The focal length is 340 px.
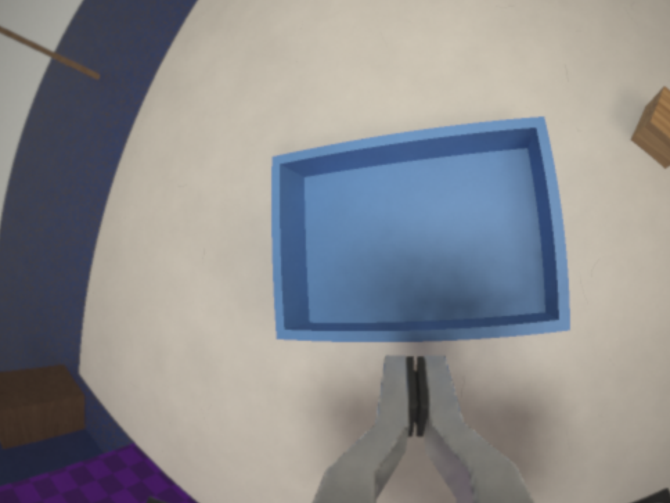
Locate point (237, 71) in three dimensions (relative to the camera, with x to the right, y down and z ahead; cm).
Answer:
(-8.9, -15.5, 26.3)

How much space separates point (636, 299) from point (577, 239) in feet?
0.179

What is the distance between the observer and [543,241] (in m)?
0.160

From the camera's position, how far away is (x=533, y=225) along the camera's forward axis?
6.62 inches

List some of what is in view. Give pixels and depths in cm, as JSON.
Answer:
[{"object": "block", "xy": [666, 128], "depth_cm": 11.3}, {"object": "tray", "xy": [421, 237], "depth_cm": 19.3}]

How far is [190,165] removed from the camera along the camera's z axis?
27.4cm

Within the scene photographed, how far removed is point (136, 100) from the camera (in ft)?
4.898

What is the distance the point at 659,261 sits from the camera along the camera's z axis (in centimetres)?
13.7

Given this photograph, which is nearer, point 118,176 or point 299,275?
point 299,275

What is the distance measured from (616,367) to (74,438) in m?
2.502

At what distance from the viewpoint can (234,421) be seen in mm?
243

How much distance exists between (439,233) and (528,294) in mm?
62

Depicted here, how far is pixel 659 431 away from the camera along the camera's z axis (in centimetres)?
12.5

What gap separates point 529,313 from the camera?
0.166 m

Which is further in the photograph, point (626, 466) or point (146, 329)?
point (146, 329)

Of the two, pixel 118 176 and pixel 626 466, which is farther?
pixel 118 176

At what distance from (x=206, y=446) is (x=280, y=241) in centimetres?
20.6

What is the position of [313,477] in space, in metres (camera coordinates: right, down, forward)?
(-0.019, 0.167, 0.215)
